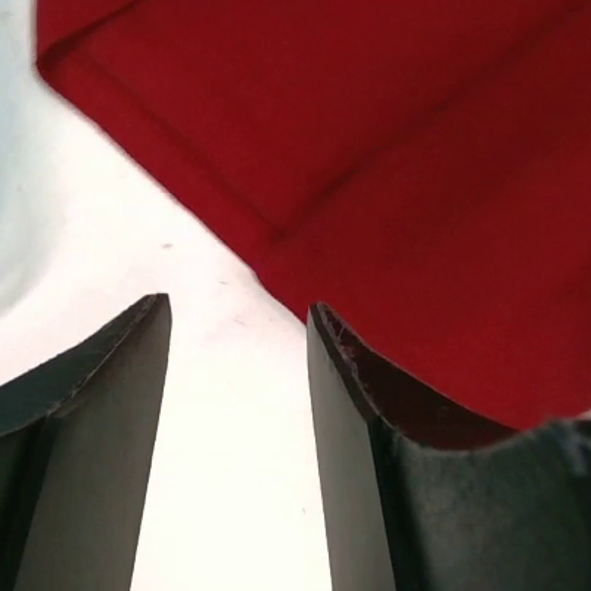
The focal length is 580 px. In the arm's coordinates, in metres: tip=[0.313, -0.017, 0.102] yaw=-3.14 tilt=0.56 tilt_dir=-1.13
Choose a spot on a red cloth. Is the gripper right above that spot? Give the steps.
Red cloth: pixel (439, 103)
Spot straight below the gripper: (305, 208)
Gap right in the image ≈ 0.047 m
Gap up in the image ≈ 0.042 m
Image right, in the arm's axes = (cos(yaw), sin(yaw)) = (cos(-3.14), sin(-3.14)) = (-1.000, -0.002)
Image up, in the arm's axes = (-sin(yaw), cos(yaw)) = (0.002, -1.000)
Move = gap right * image right + gap up * image up = 0.047 * (-1.000, -0.002) + 0.042 * (0.002, -1.000) = (-0.047, -0.042) m
Target = tip + move = (0.313, -0.017) + (-0.047, -0.042) = (0.266, -0.059) m
Length of the move = sqrt((-0.047)^2 + (-0.042)^2) = 0.063 m
Lined up (within 0.02 m)? 0.063 >= 0.02, so no
